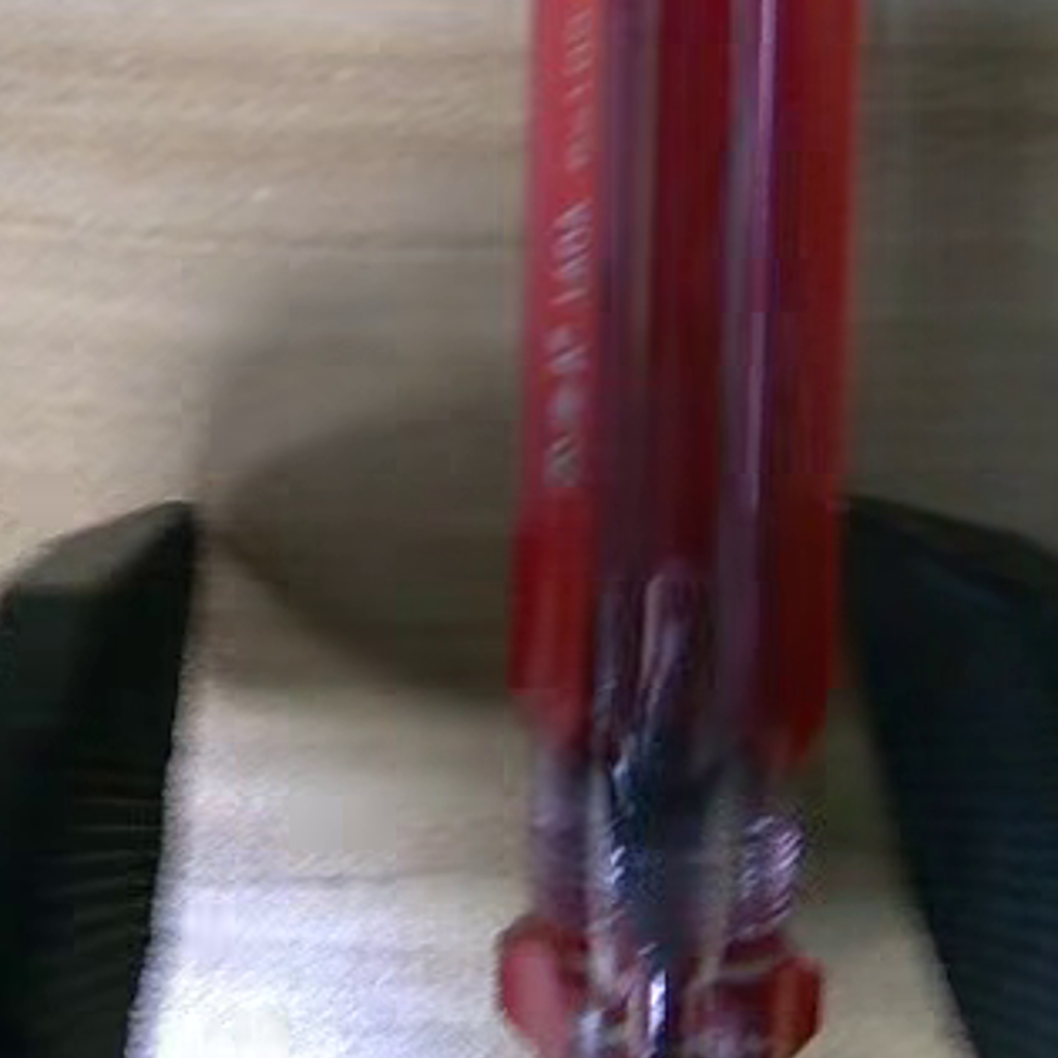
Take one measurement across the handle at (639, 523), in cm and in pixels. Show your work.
Actual size ~ 2.2 cm
Endpoints: (519, 519), (838, 531)
Apparent size = sqrt((838 - 519)**2 + (531 - 519)**2) = 319 px
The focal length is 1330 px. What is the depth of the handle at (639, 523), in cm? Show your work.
Distance from the camera = focal length * actual size / apparent size = 1330 * 2.2 / 319 = 9.2 cm
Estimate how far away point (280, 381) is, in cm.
10.8
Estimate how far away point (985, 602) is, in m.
0.079
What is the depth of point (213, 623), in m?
0.108
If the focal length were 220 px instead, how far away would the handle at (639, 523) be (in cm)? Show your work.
Distance from the camera = focal length * actual size / apparent size = 220 * 2.2 / 319 = 1.5 cm
